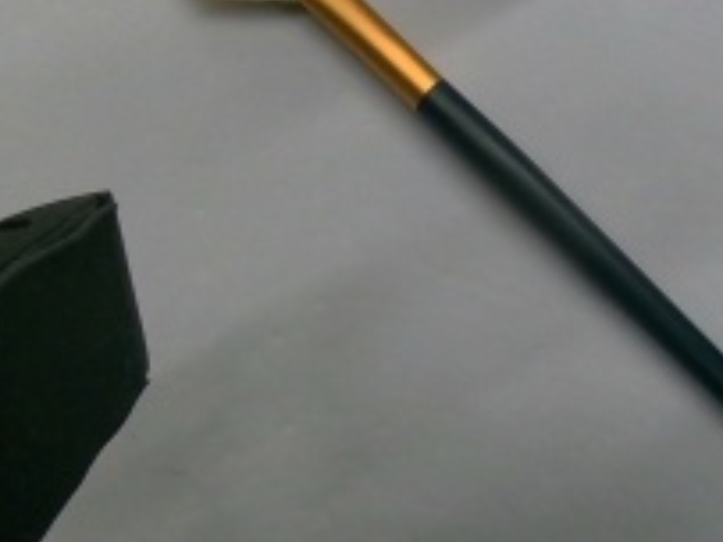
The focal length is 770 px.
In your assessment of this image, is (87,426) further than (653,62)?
No

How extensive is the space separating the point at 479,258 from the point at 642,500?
0.050 meters

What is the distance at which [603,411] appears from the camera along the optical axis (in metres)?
0.128

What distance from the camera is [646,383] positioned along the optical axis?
0.129 meters

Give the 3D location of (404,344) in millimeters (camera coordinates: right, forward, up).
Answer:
(8, 133, -13)

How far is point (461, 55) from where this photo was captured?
0.140 metres

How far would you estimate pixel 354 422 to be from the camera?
13.1 centimetres

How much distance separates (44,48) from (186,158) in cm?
3.2

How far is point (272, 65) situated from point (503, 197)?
0.156ft

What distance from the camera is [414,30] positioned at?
142 mm

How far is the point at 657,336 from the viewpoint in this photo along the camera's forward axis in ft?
0.423

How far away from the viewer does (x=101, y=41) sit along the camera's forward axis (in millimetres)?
145

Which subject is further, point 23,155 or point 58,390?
point 23,155

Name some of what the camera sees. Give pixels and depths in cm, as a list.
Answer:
- brush (557, 208): 13.3 cm

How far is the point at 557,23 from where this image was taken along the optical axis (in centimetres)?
14.0

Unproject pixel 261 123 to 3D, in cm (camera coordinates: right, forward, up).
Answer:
(-1.7, 14.1, 2.6)

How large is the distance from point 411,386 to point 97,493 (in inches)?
2.13
